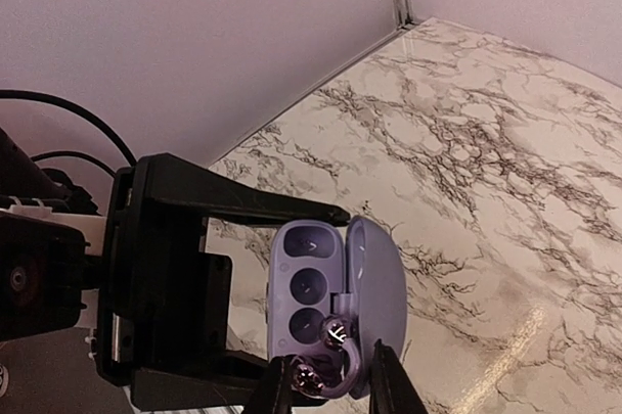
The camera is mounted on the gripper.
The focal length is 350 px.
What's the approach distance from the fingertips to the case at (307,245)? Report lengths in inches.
1.8
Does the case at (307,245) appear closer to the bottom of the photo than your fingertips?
no
